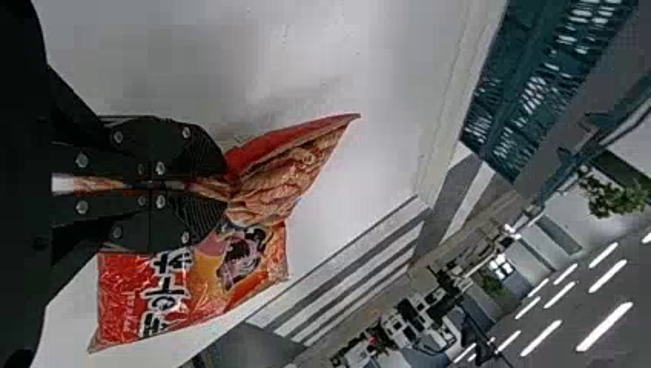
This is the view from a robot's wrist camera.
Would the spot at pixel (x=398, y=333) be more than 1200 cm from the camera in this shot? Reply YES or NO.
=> NO
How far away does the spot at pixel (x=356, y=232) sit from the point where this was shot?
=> around 59.7 cm
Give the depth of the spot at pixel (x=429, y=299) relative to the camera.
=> around 848.5 cm
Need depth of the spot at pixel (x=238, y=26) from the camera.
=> around 19.8 cm
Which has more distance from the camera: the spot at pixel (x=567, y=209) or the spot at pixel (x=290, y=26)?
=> the spot at pixel (x=567, y=209)
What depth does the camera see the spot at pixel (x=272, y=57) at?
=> around 22.8 cm
